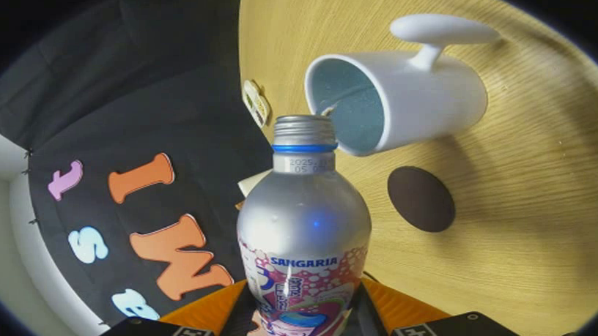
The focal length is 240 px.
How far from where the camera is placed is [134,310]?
0.560 meters

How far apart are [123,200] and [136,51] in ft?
1.805

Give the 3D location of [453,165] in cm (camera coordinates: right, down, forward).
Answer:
(12.1, -0.7, 16.2)

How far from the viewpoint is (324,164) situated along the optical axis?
3.94 inches

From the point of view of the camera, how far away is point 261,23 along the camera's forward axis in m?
0.338

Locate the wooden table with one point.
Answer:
[554,219]

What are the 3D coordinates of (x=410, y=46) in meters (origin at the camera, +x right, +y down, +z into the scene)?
(0.086, -0.112, 0.150)

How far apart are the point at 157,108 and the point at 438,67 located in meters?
0.829

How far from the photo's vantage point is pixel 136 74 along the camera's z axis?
61.6 centimetres

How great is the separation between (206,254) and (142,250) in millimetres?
226

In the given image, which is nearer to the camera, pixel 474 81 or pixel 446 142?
pixel 474 81

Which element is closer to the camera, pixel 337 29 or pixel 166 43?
pixel 337 29

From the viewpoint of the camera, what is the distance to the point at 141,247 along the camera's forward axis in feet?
2.035

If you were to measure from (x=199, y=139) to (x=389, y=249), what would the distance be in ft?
2.148

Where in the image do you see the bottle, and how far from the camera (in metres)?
[302,235], 0.085 metres

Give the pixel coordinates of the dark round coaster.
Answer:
(420,199)

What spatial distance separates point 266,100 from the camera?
0.490 metres

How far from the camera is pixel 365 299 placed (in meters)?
0.100

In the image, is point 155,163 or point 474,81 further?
point 155,163

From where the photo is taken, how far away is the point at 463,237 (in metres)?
0.171

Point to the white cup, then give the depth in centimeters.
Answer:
(401, 100), 9.9 centimeters
